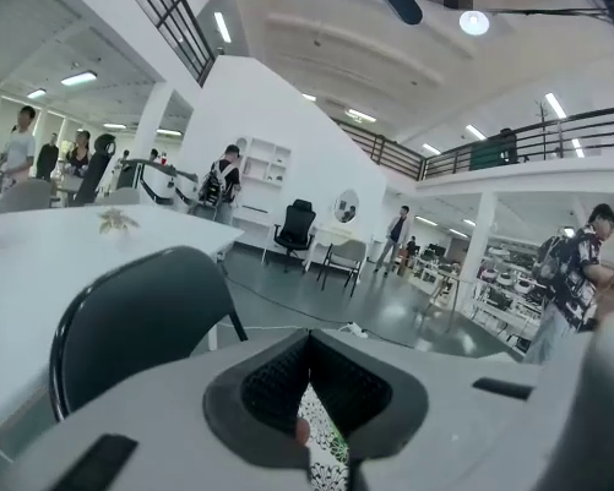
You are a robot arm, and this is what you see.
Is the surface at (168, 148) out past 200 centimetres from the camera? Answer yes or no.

yes

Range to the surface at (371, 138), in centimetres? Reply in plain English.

The distance between the lens and the surface at (371, 138) is 452.4 centimetres.

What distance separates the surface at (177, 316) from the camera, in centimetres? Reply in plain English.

Looking through the camera, the surface at (177, 316) is about 23.2 centimetres away.

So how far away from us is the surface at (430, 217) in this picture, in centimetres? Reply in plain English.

Measured from the camera, the surface at (430, 217) is 549.0 centimetres away.

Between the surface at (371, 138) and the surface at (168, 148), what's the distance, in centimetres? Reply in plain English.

The 3D distance between the surface at (371, 138) and the surface at (168, 148) comes to 576.7 centimetres.

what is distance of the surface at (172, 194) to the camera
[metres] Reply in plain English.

From where the picture was taken, the surface at (172, 194) is about 2.057 metres away.

